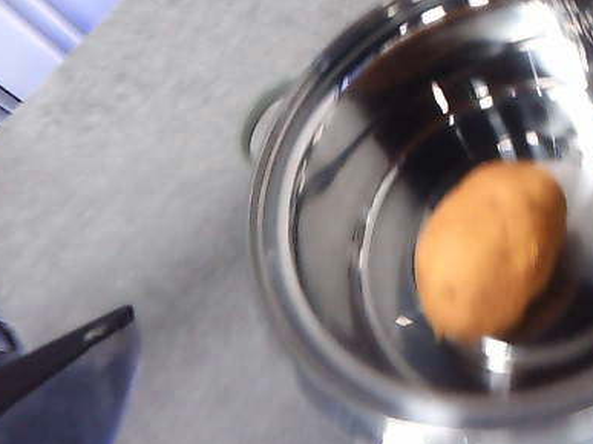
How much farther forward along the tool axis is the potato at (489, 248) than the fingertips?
Approximately 17.1 cm.
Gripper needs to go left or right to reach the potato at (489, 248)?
Right.
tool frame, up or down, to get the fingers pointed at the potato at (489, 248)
Down.
